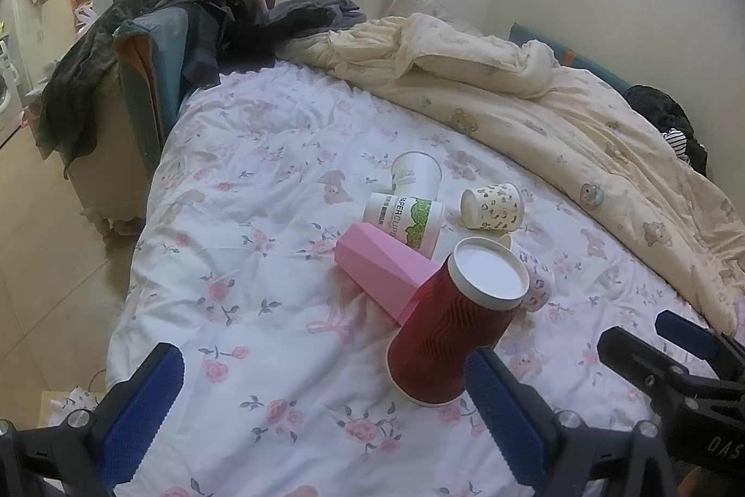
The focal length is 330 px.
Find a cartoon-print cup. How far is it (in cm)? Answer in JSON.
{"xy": [415, 170], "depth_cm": 39.0}
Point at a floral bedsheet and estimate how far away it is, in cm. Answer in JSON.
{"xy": [289, 463], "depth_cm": 20.7}
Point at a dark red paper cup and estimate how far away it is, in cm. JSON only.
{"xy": [466, 306], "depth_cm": 19.1}
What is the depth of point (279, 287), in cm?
32.5
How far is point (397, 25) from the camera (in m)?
0.747
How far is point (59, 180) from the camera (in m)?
1.195
